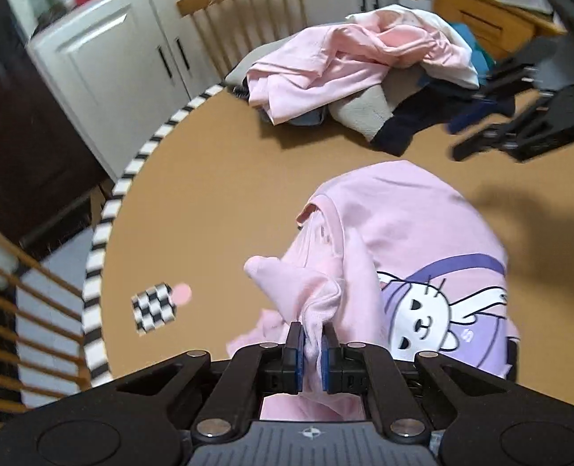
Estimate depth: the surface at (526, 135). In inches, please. 8.1
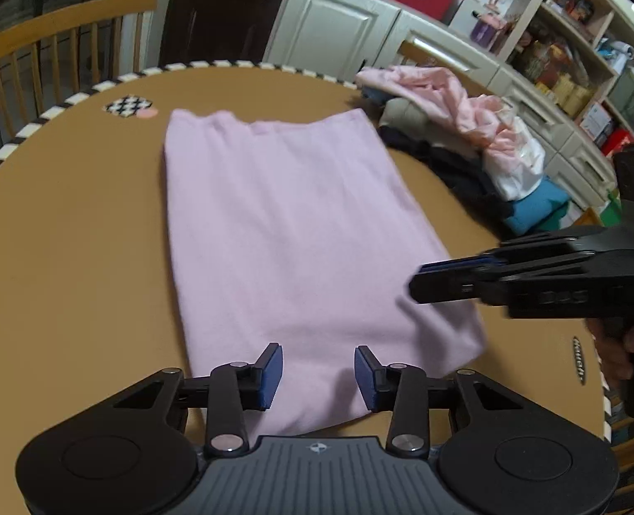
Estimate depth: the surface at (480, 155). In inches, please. 16.6
